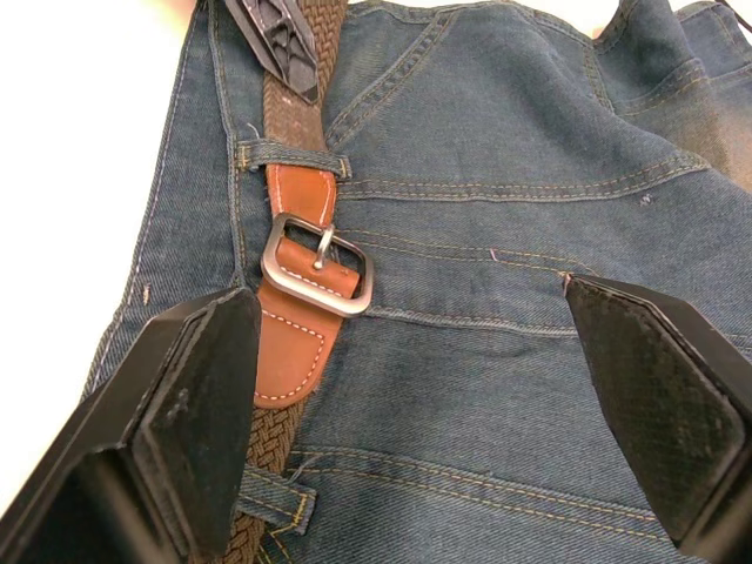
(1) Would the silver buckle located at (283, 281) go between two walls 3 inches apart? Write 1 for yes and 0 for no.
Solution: 1
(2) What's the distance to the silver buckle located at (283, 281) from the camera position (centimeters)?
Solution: 15.5
